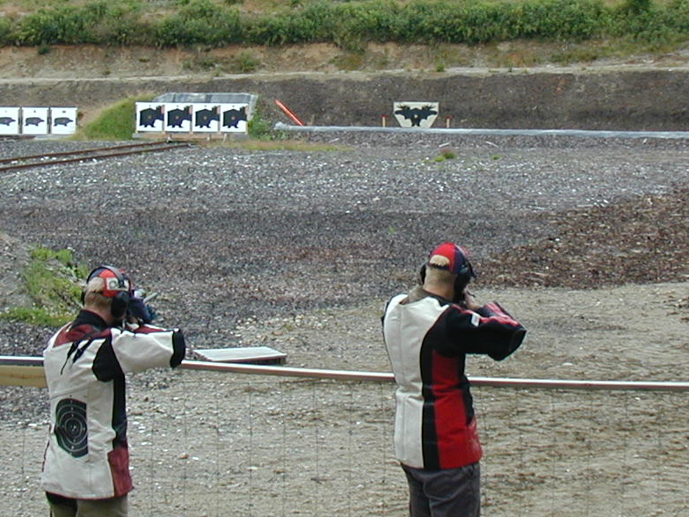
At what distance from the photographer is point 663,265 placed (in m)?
18.4

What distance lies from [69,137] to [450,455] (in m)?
47.9

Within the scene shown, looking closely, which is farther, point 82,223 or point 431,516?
point 82,223

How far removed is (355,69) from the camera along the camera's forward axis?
64531 mm

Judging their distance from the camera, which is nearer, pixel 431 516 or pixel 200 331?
pixel 431 516

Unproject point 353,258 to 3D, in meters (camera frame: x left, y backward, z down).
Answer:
(-0.14, -19.03, 0.00)

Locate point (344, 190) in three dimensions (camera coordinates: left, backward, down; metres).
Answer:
(-0.01, -28.11, -1.51)

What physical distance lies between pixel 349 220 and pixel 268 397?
12.4m

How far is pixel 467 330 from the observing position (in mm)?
5151

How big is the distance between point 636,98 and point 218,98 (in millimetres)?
17159

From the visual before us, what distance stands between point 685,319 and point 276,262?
21.5ft

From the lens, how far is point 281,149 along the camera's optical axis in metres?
41.1

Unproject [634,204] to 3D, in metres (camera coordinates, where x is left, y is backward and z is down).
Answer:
(-5.85, -25.63, -1.09)

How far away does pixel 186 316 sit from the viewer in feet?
48.5

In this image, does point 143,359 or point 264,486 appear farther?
point 264,486

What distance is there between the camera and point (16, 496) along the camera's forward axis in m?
8.29

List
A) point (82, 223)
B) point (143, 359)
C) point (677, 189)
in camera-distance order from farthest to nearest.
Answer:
point (677, 189) → point (82, 223) → point (143, 359)

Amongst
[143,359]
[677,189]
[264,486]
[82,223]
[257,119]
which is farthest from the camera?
[257,119]

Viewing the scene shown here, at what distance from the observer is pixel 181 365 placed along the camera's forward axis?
5.65m

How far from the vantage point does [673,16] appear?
64039 mm

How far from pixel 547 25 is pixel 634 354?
54185 millimetres

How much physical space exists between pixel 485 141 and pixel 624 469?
36.7m

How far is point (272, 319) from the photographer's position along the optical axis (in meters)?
14.7
